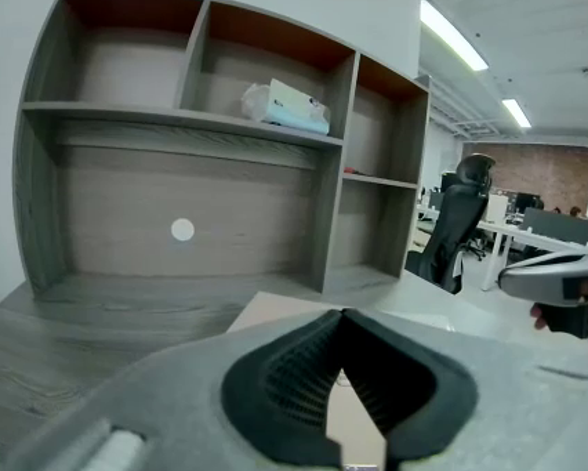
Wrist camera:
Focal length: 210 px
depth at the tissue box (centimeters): 33
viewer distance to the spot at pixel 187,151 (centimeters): 41
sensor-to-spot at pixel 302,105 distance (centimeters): 36
